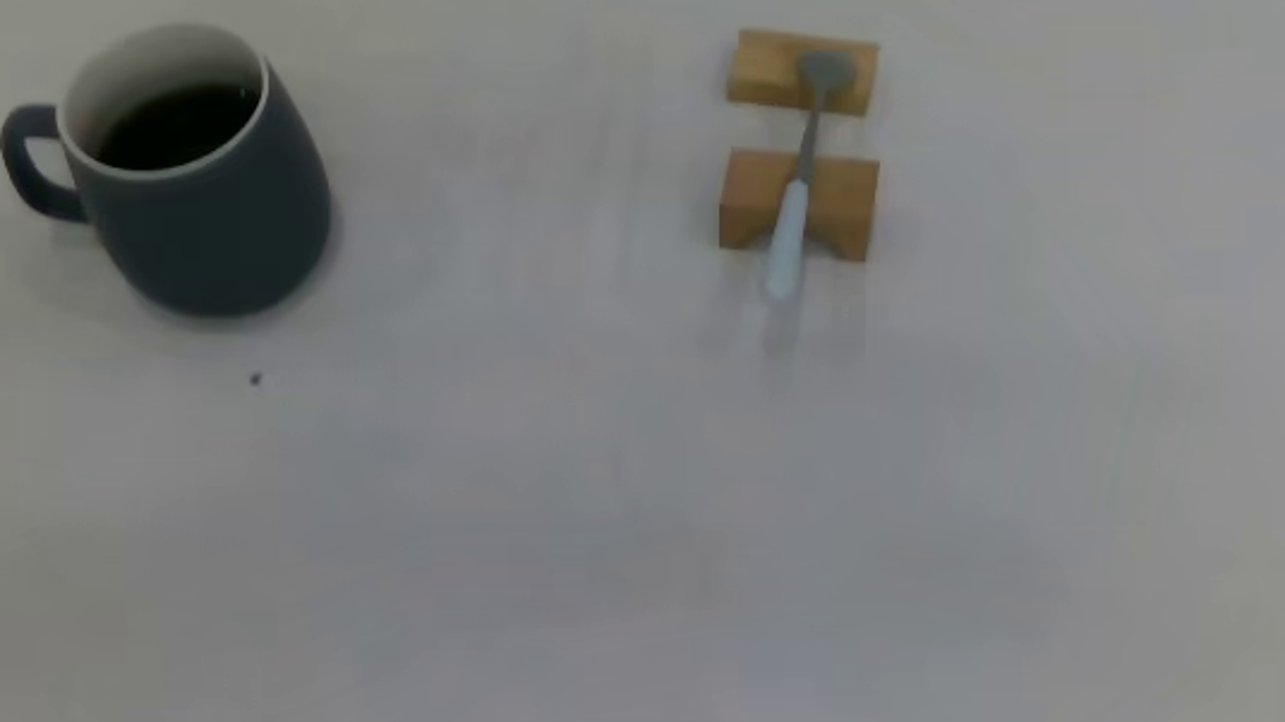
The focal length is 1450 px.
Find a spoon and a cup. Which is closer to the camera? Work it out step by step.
Spoon: at (828, 75), depth ≈ 61.4 cm
Cup: at (214, 233), depth ≈ 55.6 cm
Depths: 55.6 < 61.4
Answer: cup
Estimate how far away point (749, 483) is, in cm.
54.5
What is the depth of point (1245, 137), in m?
0.606
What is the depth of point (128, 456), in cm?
56.4
